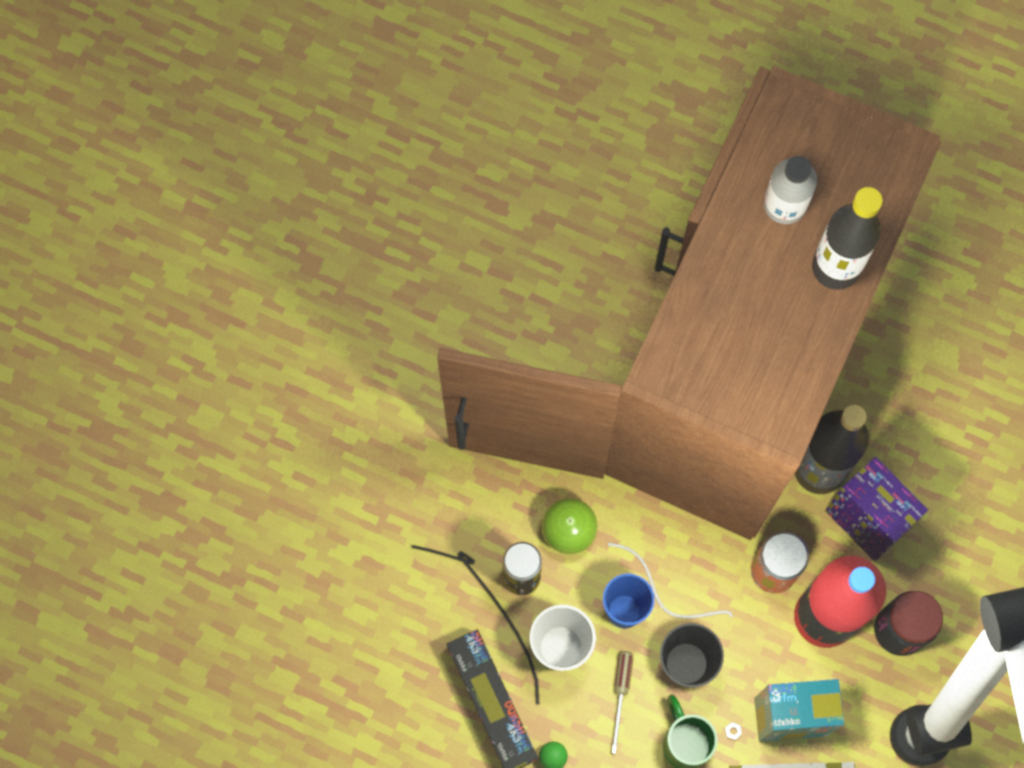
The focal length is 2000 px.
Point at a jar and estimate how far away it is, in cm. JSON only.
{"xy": [908, 623], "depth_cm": 266.7}
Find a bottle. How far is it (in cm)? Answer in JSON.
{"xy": [833, 450], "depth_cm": 264.2}
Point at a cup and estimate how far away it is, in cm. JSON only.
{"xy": [692, 655], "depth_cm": 277.8}
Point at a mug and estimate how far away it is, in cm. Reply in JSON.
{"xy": [688, 738], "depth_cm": 274.8}
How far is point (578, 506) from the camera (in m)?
2.771
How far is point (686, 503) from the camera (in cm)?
279.0
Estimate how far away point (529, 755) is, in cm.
270.6
